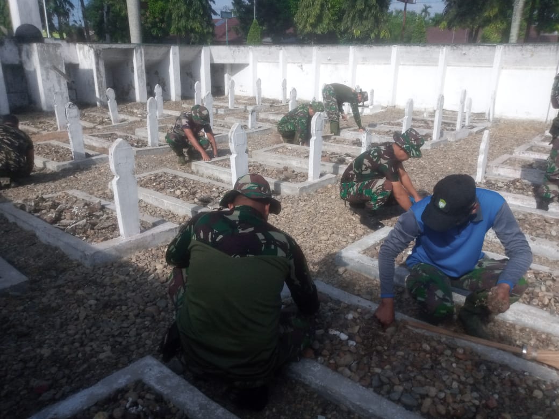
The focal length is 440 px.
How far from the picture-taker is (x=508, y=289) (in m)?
2.77

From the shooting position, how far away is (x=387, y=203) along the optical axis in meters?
5.38

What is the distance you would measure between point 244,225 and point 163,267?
2.18 m

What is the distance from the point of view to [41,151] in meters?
9.27

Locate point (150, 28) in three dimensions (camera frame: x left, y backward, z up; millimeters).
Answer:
(9343, -31734, 13126)

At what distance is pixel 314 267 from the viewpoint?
166 inches

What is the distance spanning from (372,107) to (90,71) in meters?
11.5

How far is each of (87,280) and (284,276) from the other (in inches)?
95.5

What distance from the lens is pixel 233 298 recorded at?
6.96ft

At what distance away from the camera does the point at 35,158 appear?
8.38m

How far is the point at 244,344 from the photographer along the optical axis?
2.19m

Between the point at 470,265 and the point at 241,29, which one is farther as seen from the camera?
the point at 241,29

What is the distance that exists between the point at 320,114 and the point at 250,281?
17.3ft

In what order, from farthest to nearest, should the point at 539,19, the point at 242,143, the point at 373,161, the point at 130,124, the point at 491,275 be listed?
the point at 539,19 > the point at 130,124 > the point at 242,143 > the point at 373,161 > the point at 491,275

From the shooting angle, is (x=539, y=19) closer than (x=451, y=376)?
No

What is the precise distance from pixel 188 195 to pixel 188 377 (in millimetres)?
4034

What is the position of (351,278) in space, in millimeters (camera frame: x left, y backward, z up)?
(-648, -3922, -619)

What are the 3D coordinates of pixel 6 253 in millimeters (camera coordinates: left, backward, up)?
(2871, -4602, -461)

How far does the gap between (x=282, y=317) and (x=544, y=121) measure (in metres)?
14.8

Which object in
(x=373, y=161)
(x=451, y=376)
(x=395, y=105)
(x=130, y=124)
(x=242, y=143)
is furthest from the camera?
(x=395, y=105)

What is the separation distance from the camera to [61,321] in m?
3.32

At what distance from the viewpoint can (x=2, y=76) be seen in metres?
15.1
